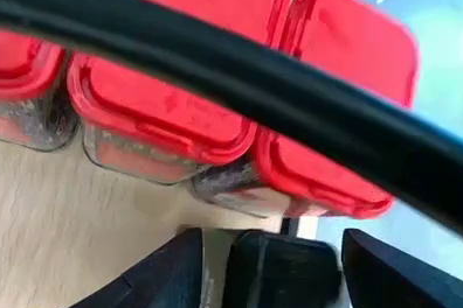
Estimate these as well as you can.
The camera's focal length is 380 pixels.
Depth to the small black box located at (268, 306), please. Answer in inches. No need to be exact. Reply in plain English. It's 4 in away.
